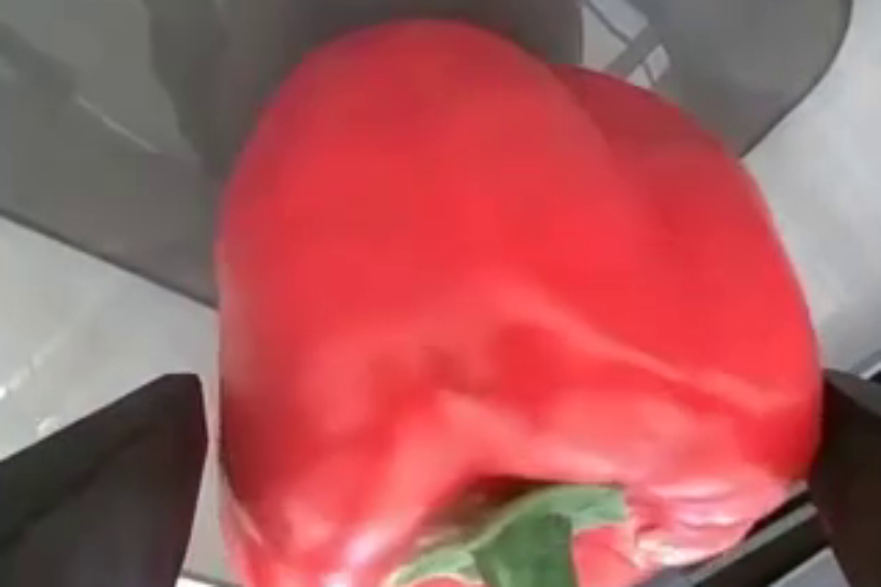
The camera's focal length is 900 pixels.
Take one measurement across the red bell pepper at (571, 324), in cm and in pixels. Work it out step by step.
Real size: about 6.6 cm
Endpoints: (224, 330), (811, 321)
Size in the image = sqrt((811 - 224)^2 + (330 - 321)^2) = 587 px
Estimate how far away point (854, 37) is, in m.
0.17
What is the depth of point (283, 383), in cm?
9.4
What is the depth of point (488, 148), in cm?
9.8
